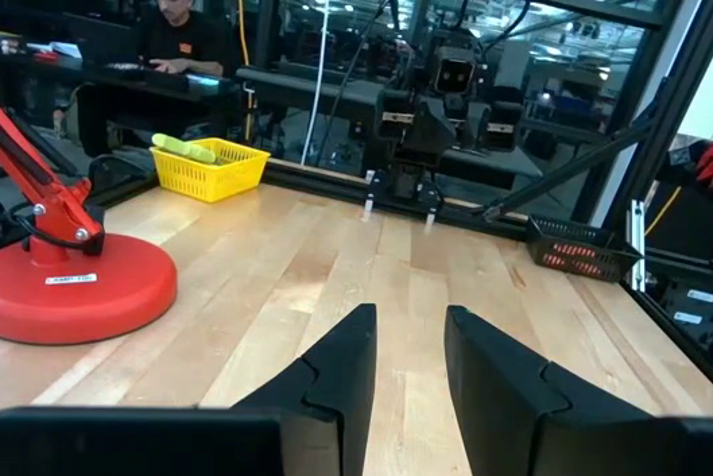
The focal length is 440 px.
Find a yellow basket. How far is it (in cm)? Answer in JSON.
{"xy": [209, 182], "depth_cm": 60.7}
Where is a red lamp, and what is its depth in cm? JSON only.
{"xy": [72, 290], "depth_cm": 33.3}
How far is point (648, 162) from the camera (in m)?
0.68
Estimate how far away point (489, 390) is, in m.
0.07
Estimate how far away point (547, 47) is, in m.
3.48
